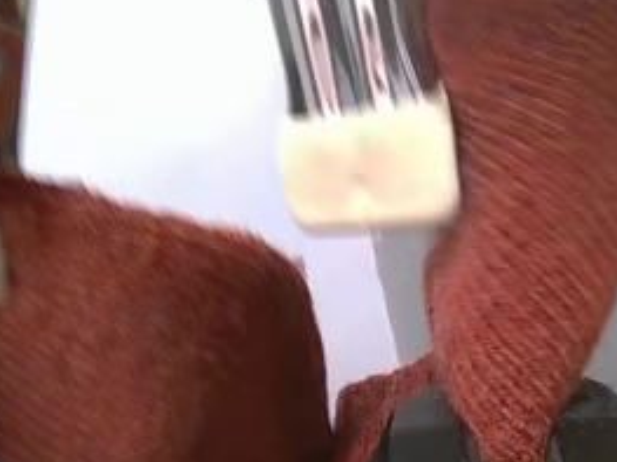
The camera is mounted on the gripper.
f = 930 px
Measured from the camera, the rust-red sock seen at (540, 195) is 81 mm away.
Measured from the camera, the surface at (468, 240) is 84 mm away.
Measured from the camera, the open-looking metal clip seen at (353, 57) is 88 mm away.
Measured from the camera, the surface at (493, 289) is 82 mm away.
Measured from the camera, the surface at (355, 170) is 90 mm away.
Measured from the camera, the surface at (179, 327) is 92 mm away.
